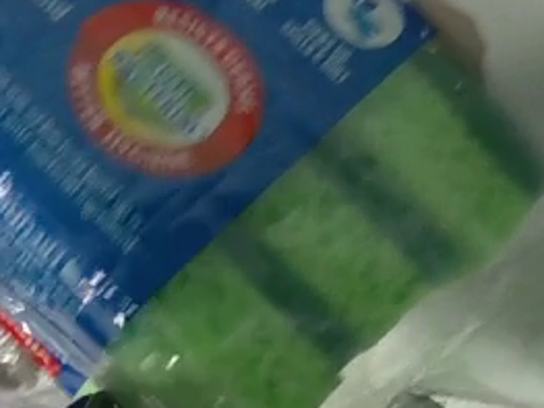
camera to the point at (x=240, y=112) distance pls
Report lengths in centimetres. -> 11.2 cm
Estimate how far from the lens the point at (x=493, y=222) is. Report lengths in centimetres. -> 11.9 cm
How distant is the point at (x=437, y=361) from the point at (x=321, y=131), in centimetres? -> 4.0 cm
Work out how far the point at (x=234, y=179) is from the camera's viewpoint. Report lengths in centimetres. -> 11.0 cm
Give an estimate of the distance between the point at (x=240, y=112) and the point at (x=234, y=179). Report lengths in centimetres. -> 0.9 cm
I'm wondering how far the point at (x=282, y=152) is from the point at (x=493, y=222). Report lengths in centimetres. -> 3.3 cm
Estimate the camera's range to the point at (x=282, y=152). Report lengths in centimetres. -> 11.2 cm
